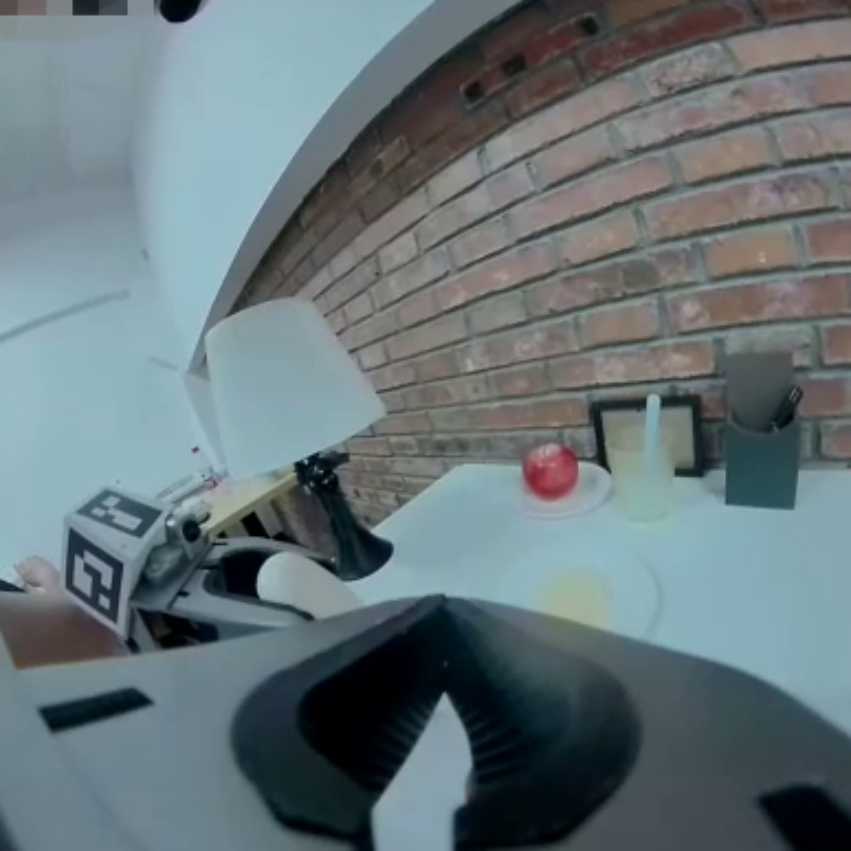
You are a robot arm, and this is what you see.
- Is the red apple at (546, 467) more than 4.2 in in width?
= No
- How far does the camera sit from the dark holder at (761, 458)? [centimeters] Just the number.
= 27.9
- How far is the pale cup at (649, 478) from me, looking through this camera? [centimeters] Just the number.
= 32.2
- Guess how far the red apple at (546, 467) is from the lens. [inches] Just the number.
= 16.5
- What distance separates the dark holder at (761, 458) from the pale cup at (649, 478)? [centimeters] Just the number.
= 12.1
